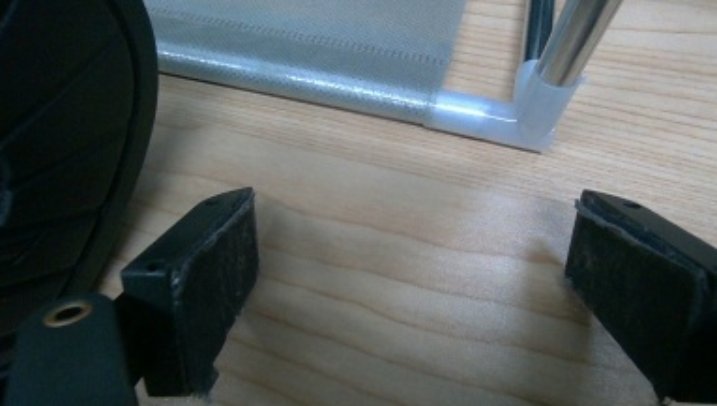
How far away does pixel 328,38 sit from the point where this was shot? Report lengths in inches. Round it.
6 in.
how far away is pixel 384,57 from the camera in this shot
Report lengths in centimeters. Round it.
14 cm.
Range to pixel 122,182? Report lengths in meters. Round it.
0.12 m.
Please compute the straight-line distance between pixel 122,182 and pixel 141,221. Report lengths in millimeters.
12 mm.
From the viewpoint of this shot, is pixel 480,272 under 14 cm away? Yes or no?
Yes.
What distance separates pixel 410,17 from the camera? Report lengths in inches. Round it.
6 in.
